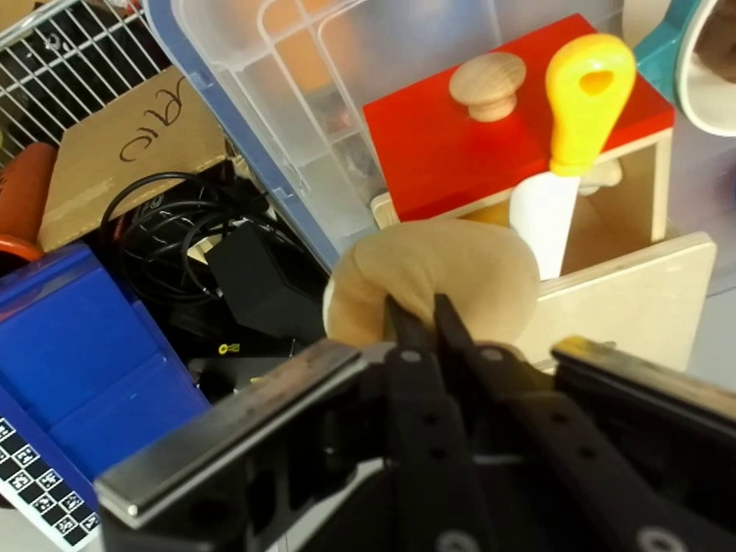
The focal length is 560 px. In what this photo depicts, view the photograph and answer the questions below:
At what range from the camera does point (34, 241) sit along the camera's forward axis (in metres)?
0.52

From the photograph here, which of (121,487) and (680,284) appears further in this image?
(680,284)

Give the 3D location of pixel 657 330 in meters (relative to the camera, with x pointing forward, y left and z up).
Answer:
(0.329, -0.161, -0.031)

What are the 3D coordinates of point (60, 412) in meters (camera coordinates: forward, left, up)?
(0.450, 0.256, -0.113)

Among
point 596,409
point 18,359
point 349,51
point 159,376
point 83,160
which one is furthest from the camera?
point 83,160

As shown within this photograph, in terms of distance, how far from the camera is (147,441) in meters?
0.51

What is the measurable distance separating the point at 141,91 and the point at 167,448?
60.9 cm

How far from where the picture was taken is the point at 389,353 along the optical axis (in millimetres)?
126

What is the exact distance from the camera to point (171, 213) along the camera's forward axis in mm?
491

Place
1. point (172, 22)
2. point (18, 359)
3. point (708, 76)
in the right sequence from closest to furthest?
1. point (172, 22)
2. point (708, 76)
3. point (18, 359)

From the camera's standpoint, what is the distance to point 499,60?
0.25 meters

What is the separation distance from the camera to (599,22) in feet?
0.99

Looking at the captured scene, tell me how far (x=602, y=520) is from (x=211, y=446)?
58mm

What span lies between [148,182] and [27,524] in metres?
0.45

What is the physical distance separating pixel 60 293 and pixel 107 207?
88 millimetres

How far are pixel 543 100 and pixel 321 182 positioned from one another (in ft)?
0.46

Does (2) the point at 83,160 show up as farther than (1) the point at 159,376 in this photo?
Yes

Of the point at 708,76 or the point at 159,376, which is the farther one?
the point at 159,376

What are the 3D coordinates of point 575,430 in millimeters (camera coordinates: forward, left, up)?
(93, -33, -25)

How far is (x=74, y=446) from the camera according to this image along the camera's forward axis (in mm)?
462

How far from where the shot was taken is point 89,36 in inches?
22.91

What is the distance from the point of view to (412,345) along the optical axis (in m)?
0.13

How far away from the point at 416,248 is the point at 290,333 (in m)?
0.39
